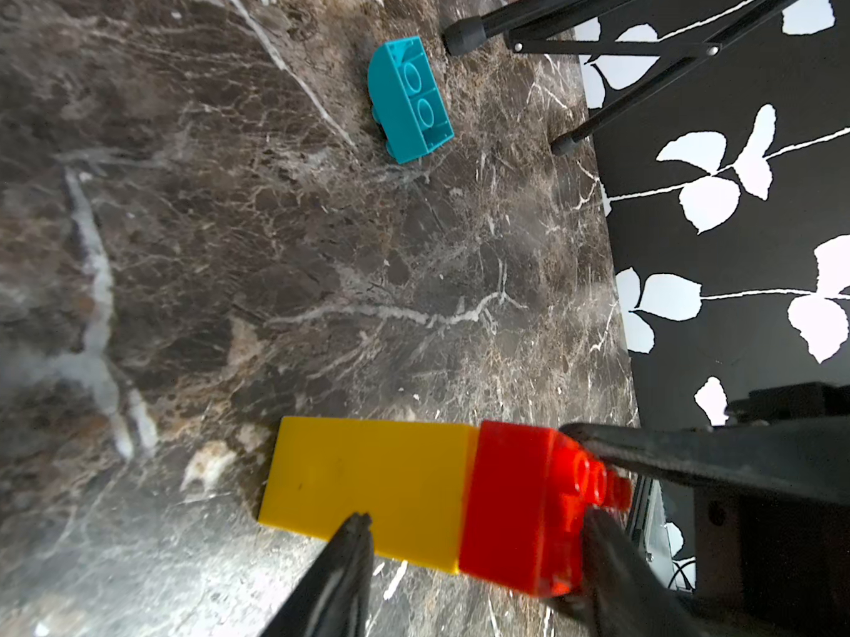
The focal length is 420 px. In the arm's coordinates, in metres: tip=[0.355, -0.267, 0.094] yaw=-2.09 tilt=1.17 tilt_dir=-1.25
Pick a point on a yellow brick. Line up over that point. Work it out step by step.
Yellow brick: at (371, 485)
Where the gripper would land: (469, 529)
Error right in the picture ≈ 0.000 m
Error up in the picture ≈ 0.007 m
Picture right, in the arm's axes = (cos(yaw), sin(yaw)) = (cos(-2.09), sin(-2.09)) = (-0.496, -0.868)
Picture up, in the arm's axes = (-sin(yaw), cos(yaw)) = (0.868, -0.496)
Move = error right × picture right + error up × picture up = 0.000 × (-0.496, -0.868) + 0.007 × (0.868, -0.496) = (0.006, -0.003) m
Target = tip + move = (0.355, -0.267) + (0.006, -0.003) = (0.361, -0.270) m
Length of the move = √(0.006² + (-0.003)²) = 0.007 m
Already lined up (within 0.02 m)? 0.007 < 0.02, so yes
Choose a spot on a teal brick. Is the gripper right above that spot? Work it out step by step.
Teal brick: at (409, 99)
Where the gripper would land: (469, 529)
Error right in the picture ≈ 0.044 m (as if seen from straight overhead; perspective puts the point's pixel left of the landing spot)
Error up in the picture ≈ 0.168 m
Picture right, in the arm's axes = (cos(yaw), sin(yaw)) = (cos(-2.09), sin(-2.09)) = (-0.496, -0.868)
Picture up, in the arm's axes = (-sin(yaw), cos(yaw)) = (0.868, -0.496)
Move = error right × picture right + error up × picture up = 0.044 × (-0.496, -0.868) + 0.168 × (0.868, -0.496) = (0.124, -0.122) m
Target = tip + move = (0.355, -0.267) + (0.124, -0.122) = (0.479, -0.389) m
Length of the move = √(0.124² + (-0.122)²) = 0.174 m
Lined up (within 0.02 m)? 0.174 ≥ 0.02, so no
